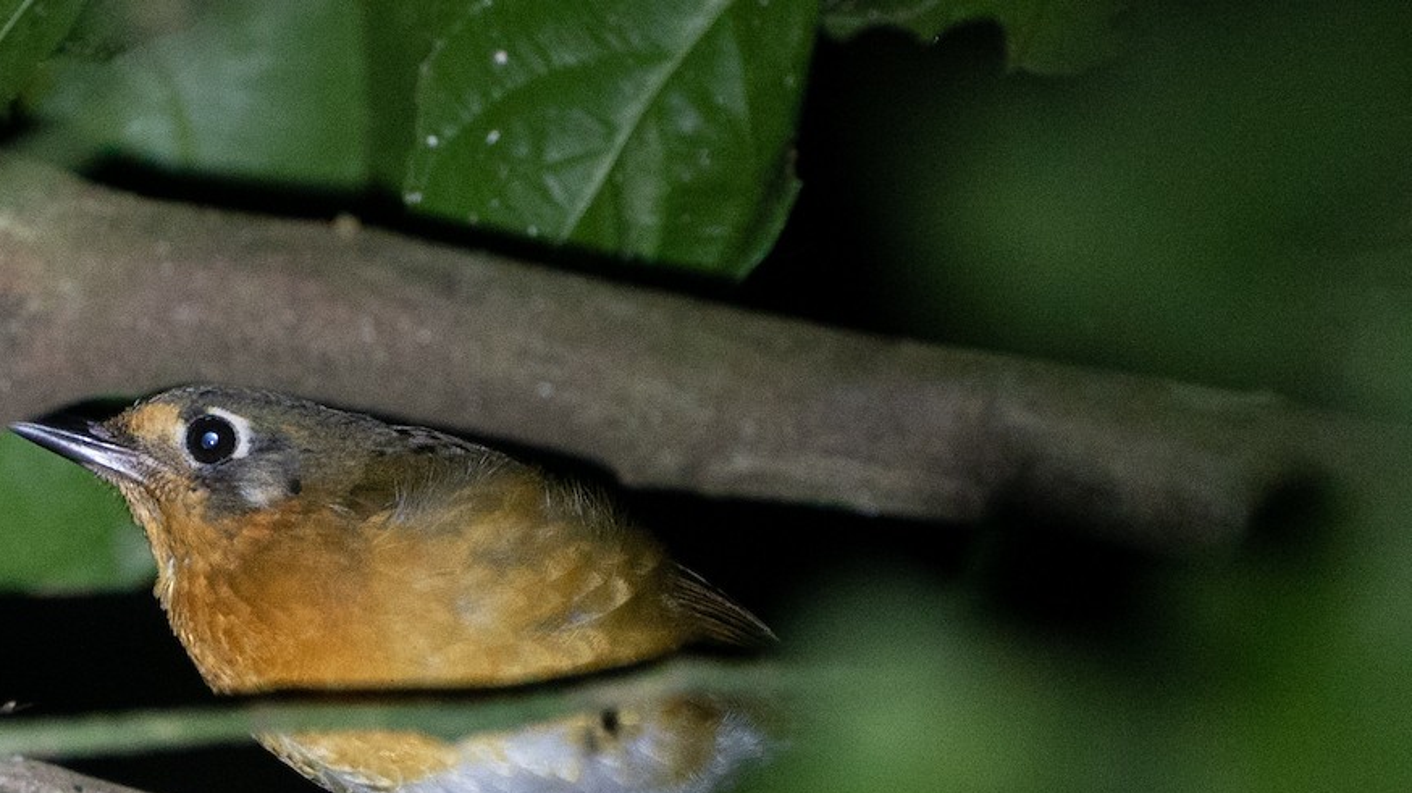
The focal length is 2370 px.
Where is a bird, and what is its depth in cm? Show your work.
Pixel: (425, 612)
Opposite edges: (13, 427), (734, 776)
Size in the image = sqrt((734 - 13)^2 + (776 - 427)^2) = 801 px
Physical size: about 14.0 cm
Distance = focal length * physical size / size in the image = 2370 * 14.0 / 801 = 41.4 cm
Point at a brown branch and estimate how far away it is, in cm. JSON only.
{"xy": [558, 359], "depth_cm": 33.5}
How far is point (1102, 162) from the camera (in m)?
0.189
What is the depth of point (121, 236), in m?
0.319
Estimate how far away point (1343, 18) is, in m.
0.186
